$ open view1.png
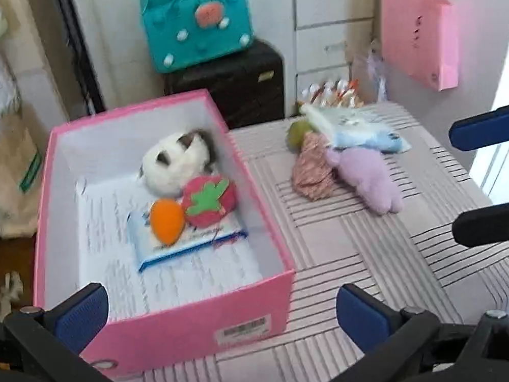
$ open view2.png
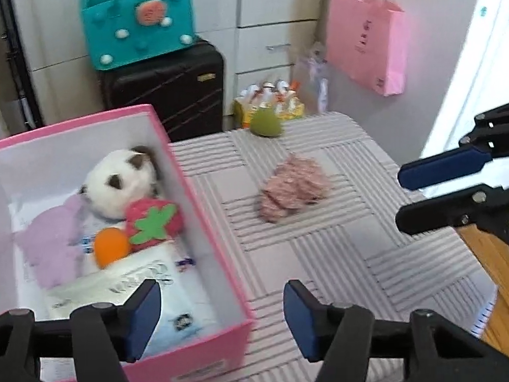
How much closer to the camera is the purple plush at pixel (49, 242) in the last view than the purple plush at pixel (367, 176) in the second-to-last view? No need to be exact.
3in.
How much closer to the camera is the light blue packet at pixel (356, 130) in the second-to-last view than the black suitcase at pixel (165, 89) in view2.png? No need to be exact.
21in.
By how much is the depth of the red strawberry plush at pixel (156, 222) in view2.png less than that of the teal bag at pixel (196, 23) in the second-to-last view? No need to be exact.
22in.
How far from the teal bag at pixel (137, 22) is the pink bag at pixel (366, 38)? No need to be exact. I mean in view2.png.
Approximately 26in.
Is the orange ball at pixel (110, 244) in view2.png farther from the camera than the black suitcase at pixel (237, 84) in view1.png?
Nope.
